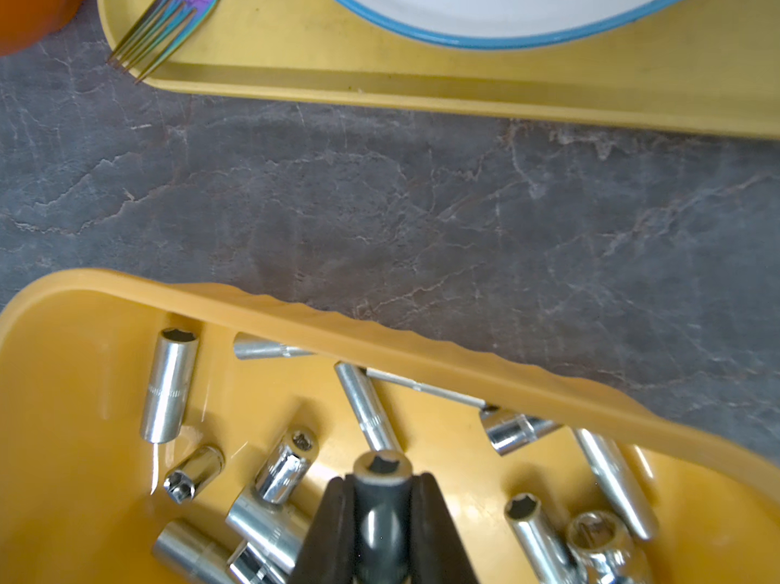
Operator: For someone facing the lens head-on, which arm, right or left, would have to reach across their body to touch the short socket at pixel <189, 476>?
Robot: Left.
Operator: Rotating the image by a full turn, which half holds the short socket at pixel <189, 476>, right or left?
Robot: Left.
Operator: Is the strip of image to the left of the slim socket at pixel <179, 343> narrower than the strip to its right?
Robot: Yes.
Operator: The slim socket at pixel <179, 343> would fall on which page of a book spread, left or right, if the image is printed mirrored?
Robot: Right.
